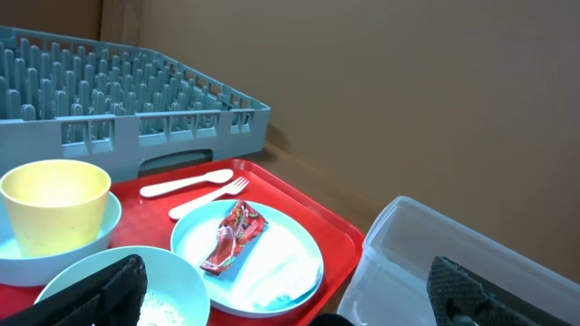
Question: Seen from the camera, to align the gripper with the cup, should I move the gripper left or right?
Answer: left

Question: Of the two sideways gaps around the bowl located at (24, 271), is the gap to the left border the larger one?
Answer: no

